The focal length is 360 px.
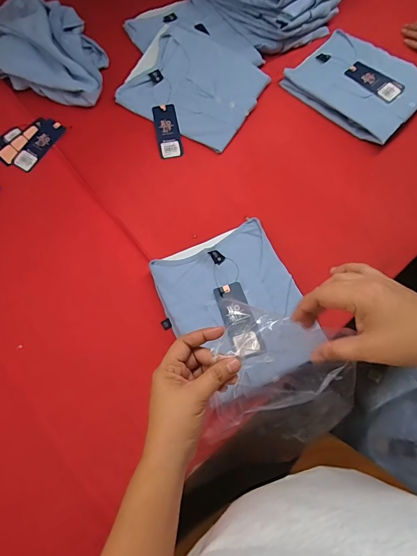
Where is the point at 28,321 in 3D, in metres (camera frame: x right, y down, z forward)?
(-0.306, 0.073, 0.605)

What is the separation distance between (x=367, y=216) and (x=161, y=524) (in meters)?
0.634

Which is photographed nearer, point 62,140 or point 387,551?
point 387,551

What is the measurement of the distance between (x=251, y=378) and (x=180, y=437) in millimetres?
195

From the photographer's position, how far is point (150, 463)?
346 millimetres

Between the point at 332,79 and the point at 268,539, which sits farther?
the point at 332,79

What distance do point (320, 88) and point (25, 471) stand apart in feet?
2.891

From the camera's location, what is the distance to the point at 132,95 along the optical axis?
736mm

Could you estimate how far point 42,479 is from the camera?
0.515 metres

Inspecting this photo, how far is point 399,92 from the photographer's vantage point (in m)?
0.723

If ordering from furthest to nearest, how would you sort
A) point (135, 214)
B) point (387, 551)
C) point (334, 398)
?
point (135, 214) > point (334, 398) > point (387, 551)

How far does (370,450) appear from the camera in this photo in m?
1.055

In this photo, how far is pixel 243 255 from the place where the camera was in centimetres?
61.3

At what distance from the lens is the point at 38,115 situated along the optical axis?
728 millimetres

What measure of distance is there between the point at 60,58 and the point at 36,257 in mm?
422

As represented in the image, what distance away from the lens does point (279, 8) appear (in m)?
0.703

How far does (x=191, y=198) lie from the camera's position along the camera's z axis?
0.687 meters

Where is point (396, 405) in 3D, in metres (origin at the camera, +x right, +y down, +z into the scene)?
(0.562, 0.381, 1.066)

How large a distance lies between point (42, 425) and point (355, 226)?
2.169 ft

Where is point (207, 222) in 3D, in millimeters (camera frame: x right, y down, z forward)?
(-1, -105, 676)

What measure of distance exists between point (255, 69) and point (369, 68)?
0.241 metres

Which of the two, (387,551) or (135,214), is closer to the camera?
(387,551)

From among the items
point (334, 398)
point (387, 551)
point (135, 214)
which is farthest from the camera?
point (135, 214)
